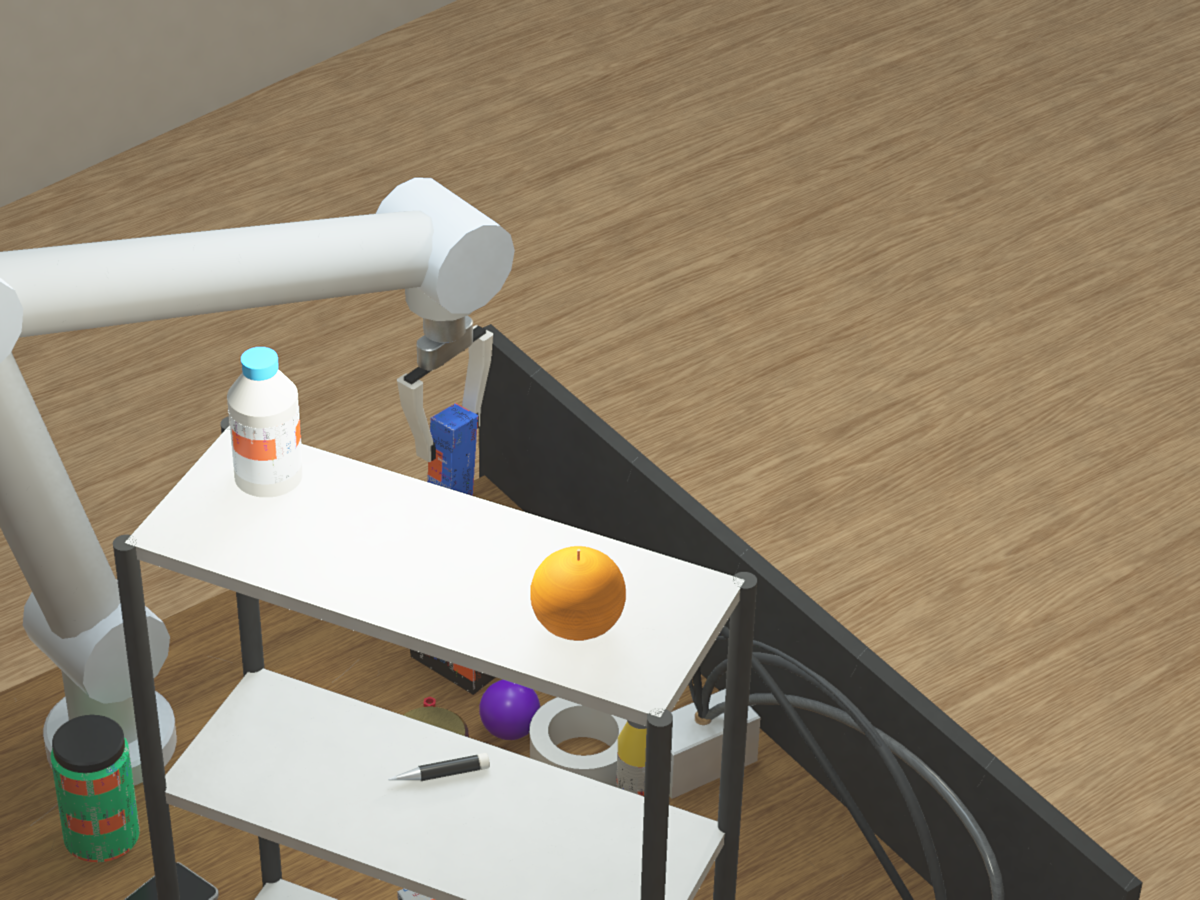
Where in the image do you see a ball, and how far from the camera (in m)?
(508, 709), 2.962 m

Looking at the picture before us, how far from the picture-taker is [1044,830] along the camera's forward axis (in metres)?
2.642

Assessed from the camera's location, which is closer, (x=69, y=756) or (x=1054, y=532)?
(x=69, y=756)

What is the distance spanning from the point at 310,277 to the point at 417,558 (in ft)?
1.786

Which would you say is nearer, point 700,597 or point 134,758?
point 700,597

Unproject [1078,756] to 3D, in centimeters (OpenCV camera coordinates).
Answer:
(67.9, 43.5, 392.9)

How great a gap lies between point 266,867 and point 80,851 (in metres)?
0.200

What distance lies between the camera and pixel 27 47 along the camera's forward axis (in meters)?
4.824

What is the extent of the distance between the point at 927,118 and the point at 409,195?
2473 millimetres

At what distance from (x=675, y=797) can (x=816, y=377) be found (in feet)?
5.754

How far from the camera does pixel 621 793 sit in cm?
251.9

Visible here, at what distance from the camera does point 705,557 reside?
2.984 m

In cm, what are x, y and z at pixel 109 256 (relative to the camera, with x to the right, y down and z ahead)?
(-46.3, -18.3, 261.5)

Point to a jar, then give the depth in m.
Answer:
[94, 788], 2.784 m

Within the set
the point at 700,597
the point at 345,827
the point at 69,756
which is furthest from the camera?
the point at 69,756

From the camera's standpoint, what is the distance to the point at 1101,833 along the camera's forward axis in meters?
3.815

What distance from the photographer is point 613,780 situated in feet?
9.620

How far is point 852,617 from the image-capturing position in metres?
4.148

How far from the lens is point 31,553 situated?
272.6cm
